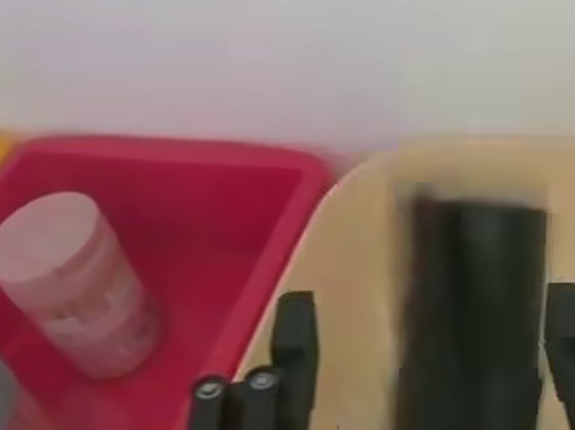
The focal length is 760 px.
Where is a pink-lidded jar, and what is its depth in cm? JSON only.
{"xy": [57, 258], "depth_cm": 31.2}
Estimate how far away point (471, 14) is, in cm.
28.5
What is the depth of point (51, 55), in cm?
37.3
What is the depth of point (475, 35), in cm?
29.2
